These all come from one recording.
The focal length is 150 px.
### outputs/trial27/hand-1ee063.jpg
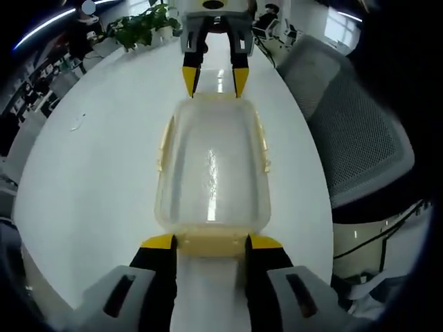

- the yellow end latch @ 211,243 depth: 0.108m
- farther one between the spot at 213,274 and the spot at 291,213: the spot at 291,213
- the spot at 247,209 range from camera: 0.163m
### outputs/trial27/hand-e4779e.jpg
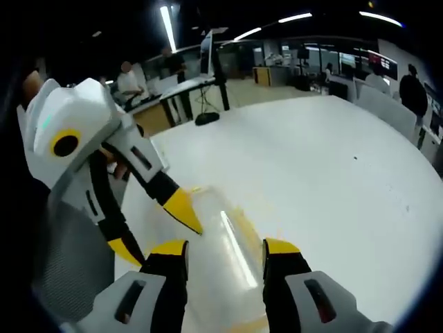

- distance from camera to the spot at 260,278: 0.149m
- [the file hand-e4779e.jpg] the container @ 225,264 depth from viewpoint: 0.173m
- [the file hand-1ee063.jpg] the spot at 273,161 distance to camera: 0.200m
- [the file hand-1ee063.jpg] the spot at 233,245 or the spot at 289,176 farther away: the spot at 289,176
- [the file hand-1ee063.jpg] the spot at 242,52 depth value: 0.150m
